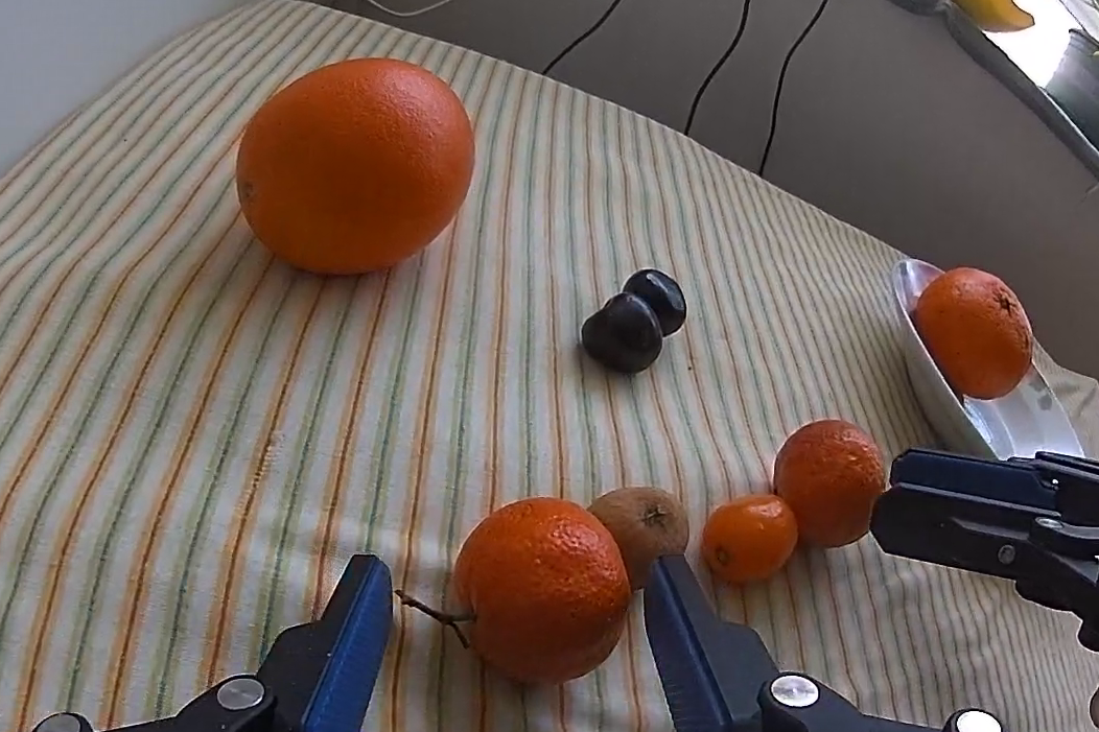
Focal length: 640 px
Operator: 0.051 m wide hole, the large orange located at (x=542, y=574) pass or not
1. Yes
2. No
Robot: 1. Yes
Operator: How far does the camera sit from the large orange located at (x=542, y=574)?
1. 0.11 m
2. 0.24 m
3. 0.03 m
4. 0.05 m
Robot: 1. 0.11 m
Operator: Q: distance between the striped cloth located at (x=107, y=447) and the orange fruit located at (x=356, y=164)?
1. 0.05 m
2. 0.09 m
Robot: 2. 0.09 m
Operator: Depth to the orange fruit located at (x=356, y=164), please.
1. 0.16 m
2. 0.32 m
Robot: 1. 0.16 m
